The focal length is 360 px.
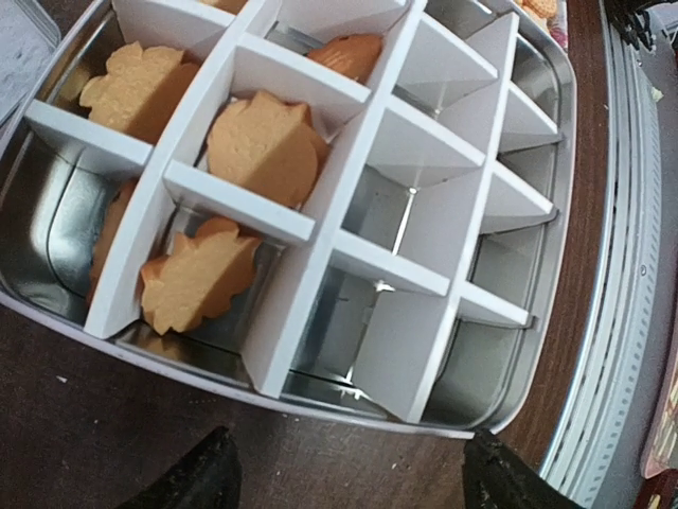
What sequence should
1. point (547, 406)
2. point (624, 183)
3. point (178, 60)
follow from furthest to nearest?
1. point (624, 183)
2. point (547, 406)
3. point (178, 60)

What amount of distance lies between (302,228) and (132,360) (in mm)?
53

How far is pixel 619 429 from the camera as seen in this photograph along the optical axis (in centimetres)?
24.8

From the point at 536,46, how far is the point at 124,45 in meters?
0.18

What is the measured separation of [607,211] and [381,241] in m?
0.22

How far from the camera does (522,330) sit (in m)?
0.13

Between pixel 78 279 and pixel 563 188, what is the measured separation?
196 millimetres

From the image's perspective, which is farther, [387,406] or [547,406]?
[547,406]

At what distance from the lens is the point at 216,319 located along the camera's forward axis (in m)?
0.12

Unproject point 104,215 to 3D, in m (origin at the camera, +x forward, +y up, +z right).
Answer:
(0.110, 0.019, -0.090)

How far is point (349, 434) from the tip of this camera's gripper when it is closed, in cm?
6.0

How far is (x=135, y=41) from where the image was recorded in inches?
3.40

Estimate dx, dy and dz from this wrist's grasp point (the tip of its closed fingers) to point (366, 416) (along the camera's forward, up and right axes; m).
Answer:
(0.003, 0.010, 0.004)

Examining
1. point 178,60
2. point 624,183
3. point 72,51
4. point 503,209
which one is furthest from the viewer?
point 624,183

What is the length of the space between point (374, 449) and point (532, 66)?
0.20 meters

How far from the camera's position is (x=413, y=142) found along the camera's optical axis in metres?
0.11

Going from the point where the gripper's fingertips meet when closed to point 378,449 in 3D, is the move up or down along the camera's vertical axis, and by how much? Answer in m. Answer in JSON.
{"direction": "down", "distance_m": 0.034}

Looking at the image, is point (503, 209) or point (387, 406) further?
point (503, 209)

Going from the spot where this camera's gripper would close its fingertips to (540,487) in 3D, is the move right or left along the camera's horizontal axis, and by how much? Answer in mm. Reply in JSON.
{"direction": "right", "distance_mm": 40}

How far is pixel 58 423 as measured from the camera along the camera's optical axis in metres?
0.10

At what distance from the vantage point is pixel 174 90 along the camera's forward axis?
94 mm

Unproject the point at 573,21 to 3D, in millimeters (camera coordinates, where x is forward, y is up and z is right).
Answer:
(243, 237, 219)

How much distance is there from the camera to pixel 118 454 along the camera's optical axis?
111 millimetres

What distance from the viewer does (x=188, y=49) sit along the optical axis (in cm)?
9.0

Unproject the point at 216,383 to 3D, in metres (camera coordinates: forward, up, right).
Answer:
(0.078, -0.028, -0.031)

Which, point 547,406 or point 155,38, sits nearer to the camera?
point 155,38
